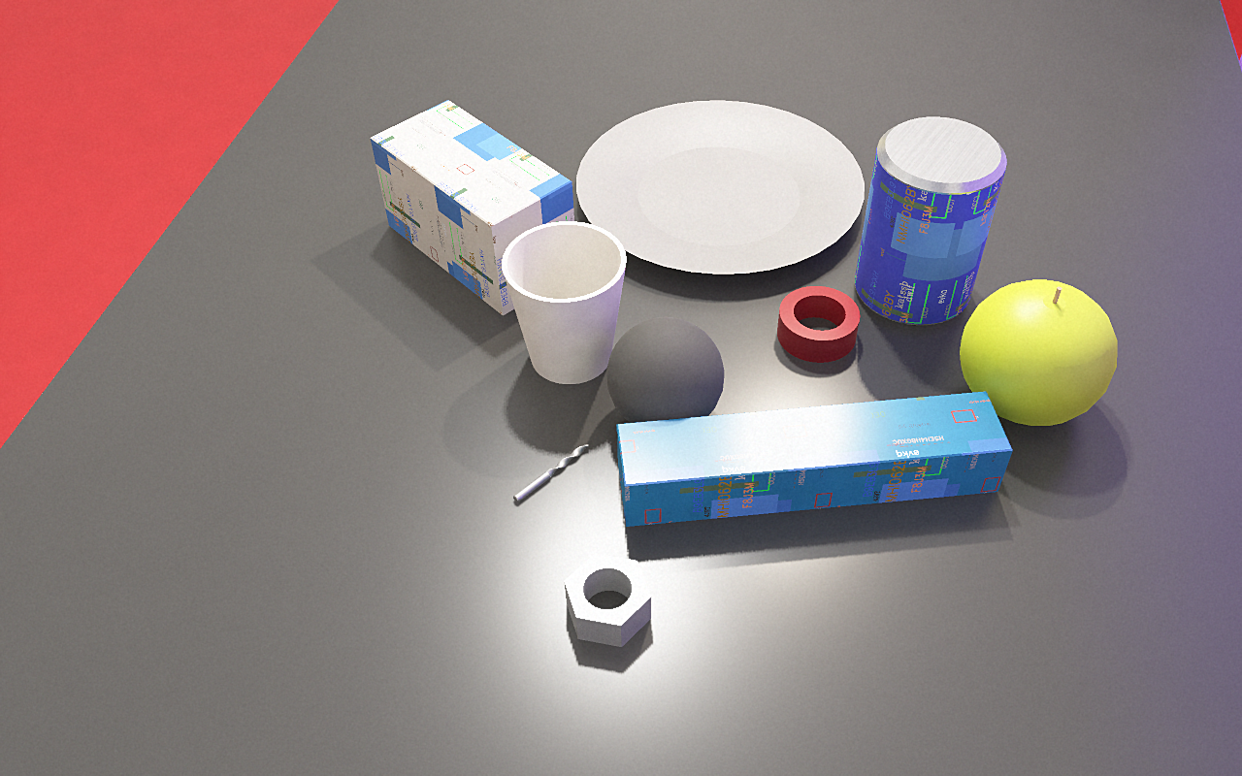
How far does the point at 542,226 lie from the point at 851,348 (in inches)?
8.02

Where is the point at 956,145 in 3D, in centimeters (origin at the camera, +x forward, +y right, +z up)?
(65.9, 19.5, 14.1)

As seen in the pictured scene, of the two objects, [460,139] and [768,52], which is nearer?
[460,139]

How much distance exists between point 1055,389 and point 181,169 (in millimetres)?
1862

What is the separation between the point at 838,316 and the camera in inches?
27.96

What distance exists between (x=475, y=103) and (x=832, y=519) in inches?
18.59

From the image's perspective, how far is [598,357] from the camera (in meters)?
0.68

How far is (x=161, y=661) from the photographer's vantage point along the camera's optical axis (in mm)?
562

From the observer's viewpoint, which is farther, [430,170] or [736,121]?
[736,121]

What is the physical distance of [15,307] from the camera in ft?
6.04

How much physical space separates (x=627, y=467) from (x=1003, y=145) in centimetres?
43.9

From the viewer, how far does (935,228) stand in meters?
0.65

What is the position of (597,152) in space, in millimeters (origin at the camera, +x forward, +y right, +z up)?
(824, -17, 171)

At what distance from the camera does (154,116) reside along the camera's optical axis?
87.24 inches

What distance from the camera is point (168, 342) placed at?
0.72 metres

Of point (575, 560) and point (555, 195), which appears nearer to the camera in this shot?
point (575, 560)

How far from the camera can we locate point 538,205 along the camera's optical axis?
0.69 metres
